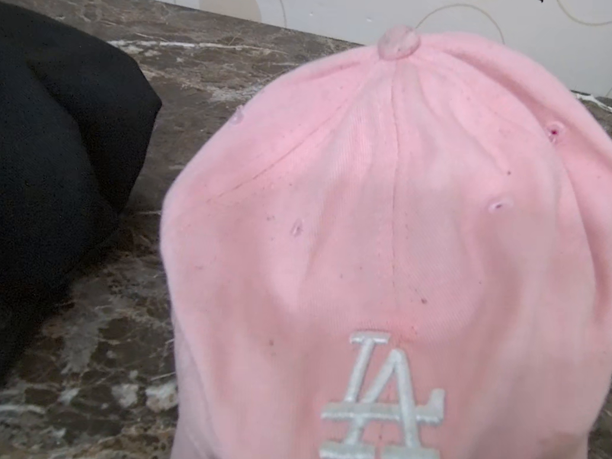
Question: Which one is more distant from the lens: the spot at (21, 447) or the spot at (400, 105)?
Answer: the spot at (21, 447)

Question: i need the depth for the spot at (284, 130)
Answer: 14.6 centimeters

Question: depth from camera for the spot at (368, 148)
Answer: 13.4 centimeters

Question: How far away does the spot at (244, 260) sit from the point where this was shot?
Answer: 12.8 centimeters

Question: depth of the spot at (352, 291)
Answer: 11.7 centimeters

